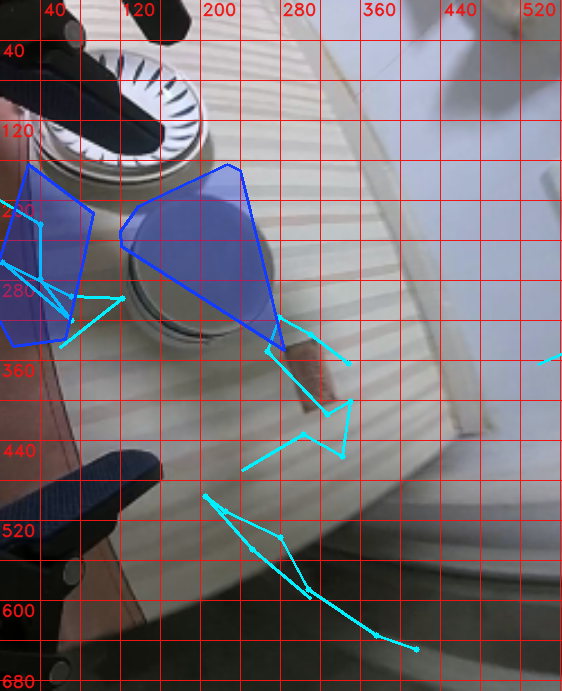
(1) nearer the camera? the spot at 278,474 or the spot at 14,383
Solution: the spot at 14,383
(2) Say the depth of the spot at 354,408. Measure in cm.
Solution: 46 cm
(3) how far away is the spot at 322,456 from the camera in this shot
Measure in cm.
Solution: 43 cm
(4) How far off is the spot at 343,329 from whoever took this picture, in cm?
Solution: 48 cm
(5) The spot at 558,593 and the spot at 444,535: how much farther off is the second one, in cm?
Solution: 17 cm
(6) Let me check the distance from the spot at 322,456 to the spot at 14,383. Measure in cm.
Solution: 31 cm
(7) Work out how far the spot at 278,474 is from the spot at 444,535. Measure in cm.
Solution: 24 cm
